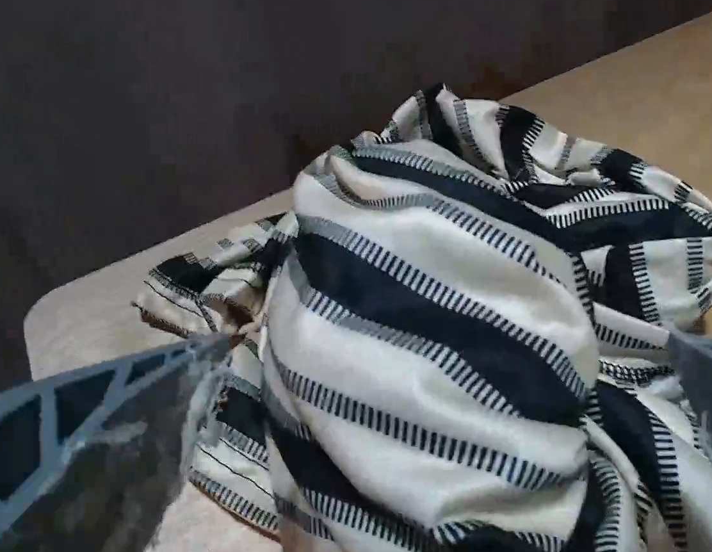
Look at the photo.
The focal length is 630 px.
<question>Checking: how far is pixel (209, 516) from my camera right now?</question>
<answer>about 22.7 cm</answer>
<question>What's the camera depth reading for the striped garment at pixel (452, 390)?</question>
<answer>about 13.6 cm</answer>
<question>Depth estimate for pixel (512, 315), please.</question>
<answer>about 14.3 cm</answer>
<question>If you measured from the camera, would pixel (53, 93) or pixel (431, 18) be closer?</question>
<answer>pixel (53, 93)</answer>
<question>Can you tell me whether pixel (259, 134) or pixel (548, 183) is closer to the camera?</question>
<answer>pixel (548, 183)</answer>
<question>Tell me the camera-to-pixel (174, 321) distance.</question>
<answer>about 28.5 cm</answer>
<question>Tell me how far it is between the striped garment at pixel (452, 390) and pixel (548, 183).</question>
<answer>about 12.4 cm</answer>
